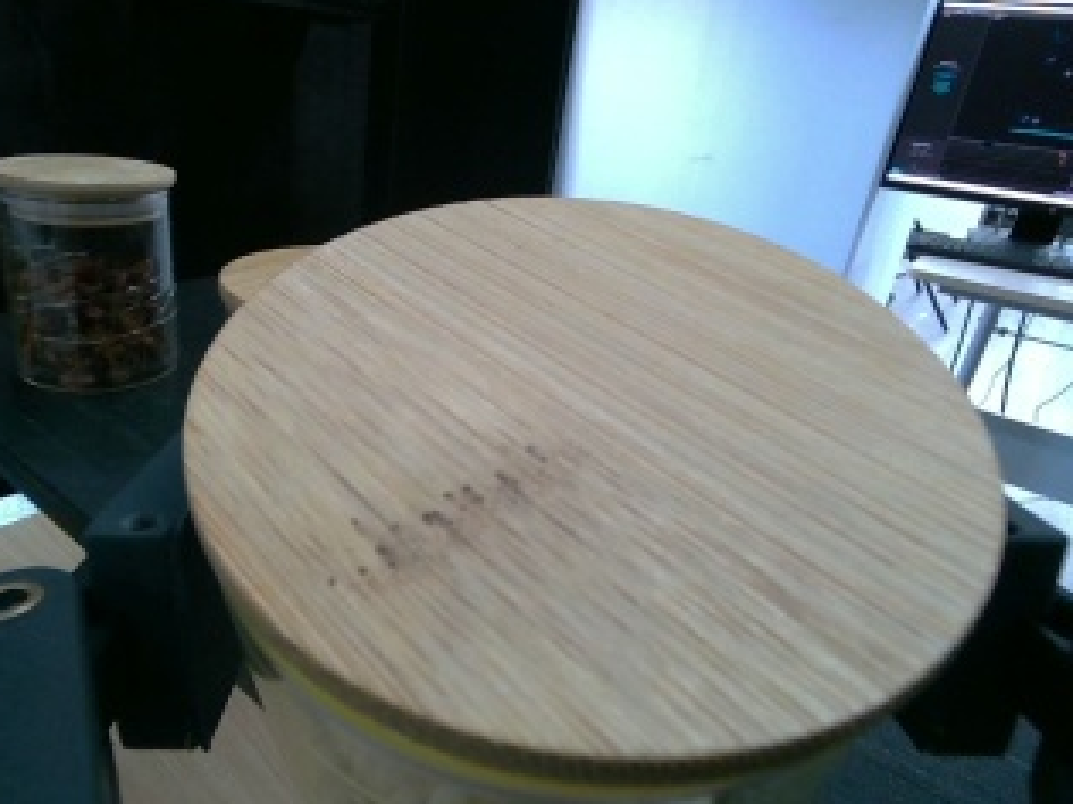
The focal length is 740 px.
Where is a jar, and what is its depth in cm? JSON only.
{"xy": [83, 206], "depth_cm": 27.6}
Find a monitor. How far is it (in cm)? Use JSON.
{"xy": [1047, 110], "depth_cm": 137.1}
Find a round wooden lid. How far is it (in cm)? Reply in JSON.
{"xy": [628, 386], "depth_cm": 7.8}
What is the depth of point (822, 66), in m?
1.47
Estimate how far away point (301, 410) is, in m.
0.08
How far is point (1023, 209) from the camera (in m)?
1.44
